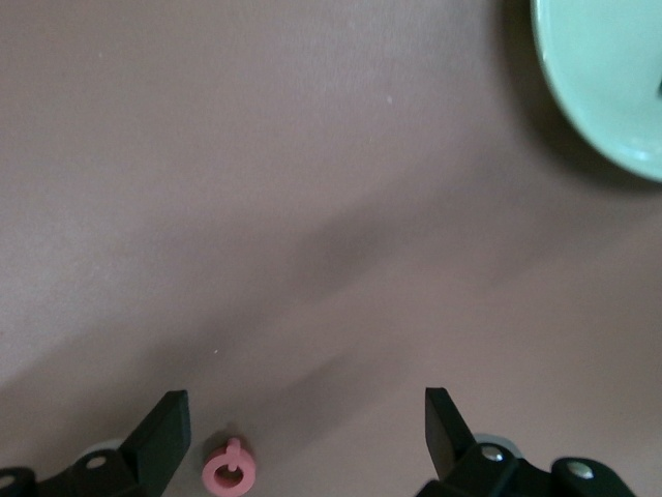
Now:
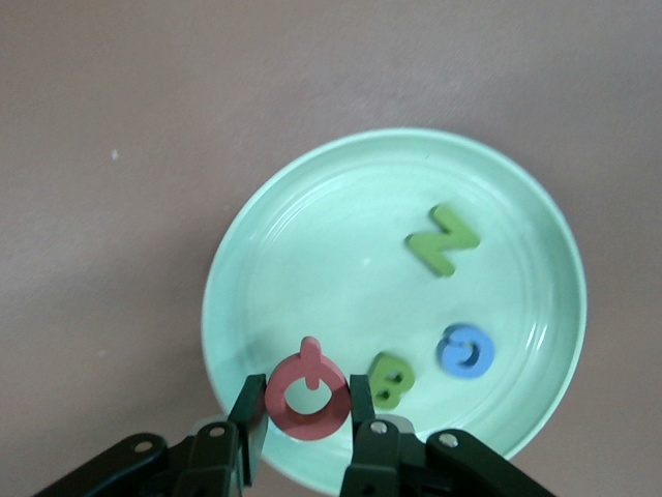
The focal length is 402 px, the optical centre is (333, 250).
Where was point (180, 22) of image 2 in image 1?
out of view
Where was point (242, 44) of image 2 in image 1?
out of view
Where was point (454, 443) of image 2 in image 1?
on the gripper
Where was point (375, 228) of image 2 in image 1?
out of view
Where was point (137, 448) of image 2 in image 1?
on the gripper
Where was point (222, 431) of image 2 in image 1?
on the gripper
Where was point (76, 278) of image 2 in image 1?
[355, 16]
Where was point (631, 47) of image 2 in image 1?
out of view
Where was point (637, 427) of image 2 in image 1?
out of view
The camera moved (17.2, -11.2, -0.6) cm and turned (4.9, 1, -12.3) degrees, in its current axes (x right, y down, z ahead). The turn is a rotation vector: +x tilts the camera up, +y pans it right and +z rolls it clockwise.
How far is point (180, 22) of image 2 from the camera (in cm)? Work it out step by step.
Same point in image 1: out of view, so can't triangulate
Depth by eye ~ 20.0 cm
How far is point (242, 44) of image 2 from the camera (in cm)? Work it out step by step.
Same point in image 1: out of view, so can't triangulate
Depth by eye ~ 20.3 cm
